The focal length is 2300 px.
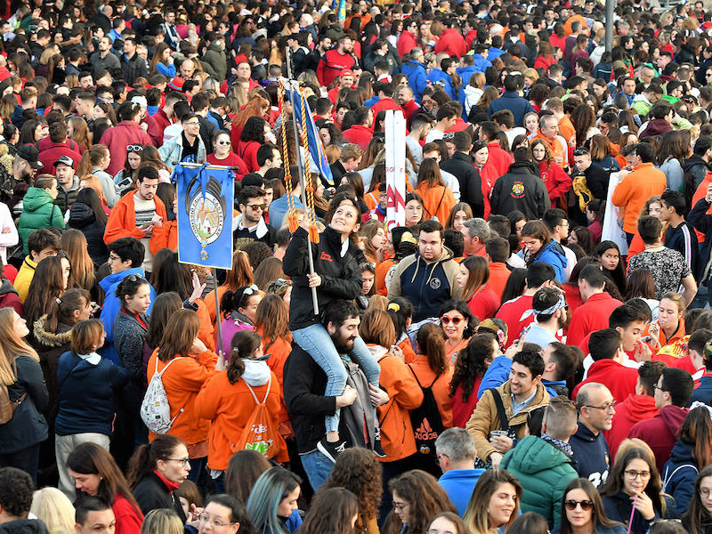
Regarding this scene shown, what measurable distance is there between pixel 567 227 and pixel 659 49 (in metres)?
20.2

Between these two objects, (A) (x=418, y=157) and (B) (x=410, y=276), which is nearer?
(B) (x=410, y=276)

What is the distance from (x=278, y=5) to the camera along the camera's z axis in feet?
145

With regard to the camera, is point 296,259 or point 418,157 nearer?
point 296,259

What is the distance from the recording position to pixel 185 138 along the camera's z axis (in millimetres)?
25281

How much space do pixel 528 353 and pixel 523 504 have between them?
1645 mm

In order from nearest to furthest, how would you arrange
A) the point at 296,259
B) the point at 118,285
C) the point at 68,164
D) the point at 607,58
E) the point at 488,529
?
the point at 488,529
the point at 296,259
the point at 118,285
the point at 68,164
the point at 607,58

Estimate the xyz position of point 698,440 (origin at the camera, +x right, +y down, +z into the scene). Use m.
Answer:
(1.76, 0.90, 11.85)

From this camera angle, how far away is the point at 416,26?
41.6 metres

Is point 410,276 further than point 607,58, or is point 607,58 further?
point 607,58

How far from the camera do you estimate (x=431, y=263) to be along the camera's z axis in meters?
17.7

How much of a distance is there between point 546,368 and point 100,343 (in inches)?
114

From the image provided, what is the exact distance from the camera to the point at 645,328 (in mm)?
16781

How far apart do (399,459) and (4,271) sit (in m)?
4.56

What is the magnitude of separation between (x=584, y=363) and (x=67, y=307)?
3486 mm

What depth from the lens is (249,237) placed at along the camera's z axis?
1975 centimetres

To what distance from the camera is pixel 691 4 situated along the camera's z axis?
180 feet

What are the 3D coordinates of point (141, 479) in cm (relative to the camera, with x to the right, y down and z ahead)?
(-112, 111, 1203)

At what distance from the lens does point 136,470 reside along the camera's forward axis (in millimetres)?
12070

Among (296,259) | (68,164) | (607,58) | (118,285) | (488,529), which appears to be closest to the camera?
(488,529)

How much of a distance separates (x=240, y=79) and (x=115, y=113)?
4533mm

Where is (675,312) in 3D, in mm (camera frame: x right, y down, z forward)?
(2261, 325, 16281)

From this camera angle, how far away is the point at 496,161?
80.1ft
